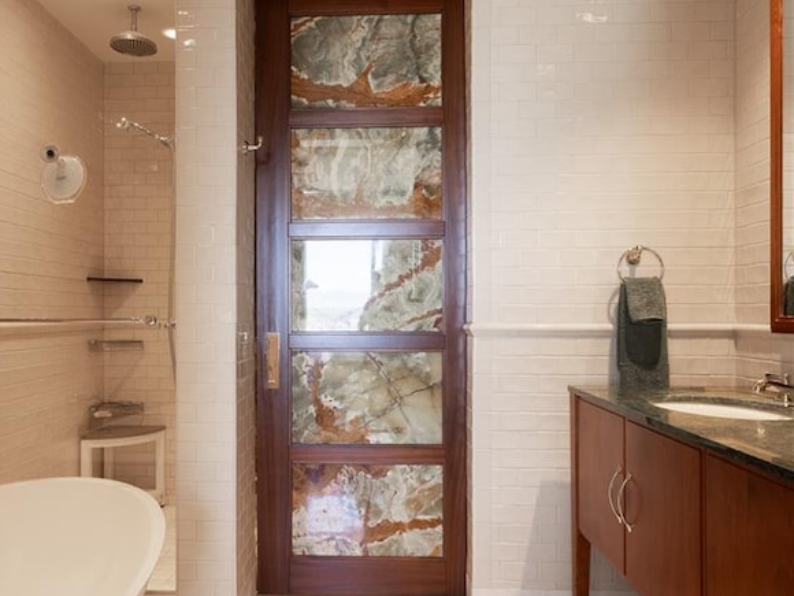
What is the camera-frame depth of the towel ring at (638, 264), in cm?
238.7
